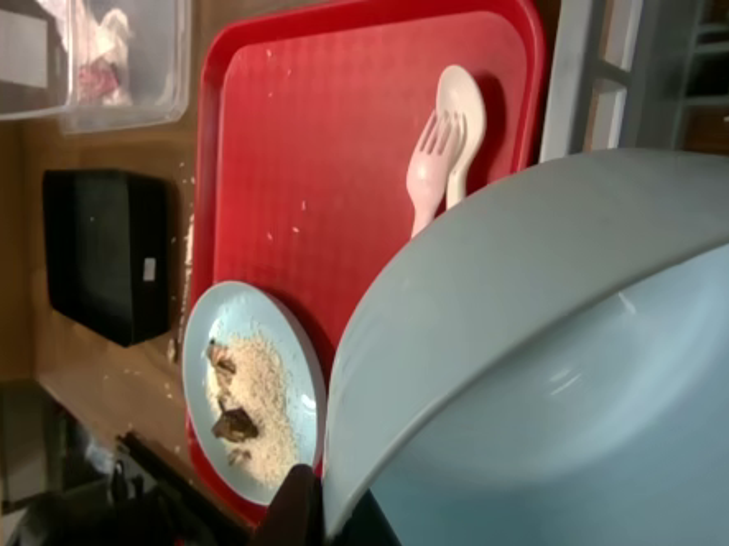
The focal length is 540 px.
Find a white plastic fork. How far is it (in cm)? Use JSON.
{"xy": [433, 157], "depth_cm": 29.2}
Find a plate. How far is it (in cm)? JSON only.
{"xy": [236, 313], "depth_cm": 45.4}
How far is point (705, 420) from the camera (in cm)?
13.0
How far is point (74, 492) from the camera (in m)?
0.517
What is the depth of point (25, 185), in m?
0.876
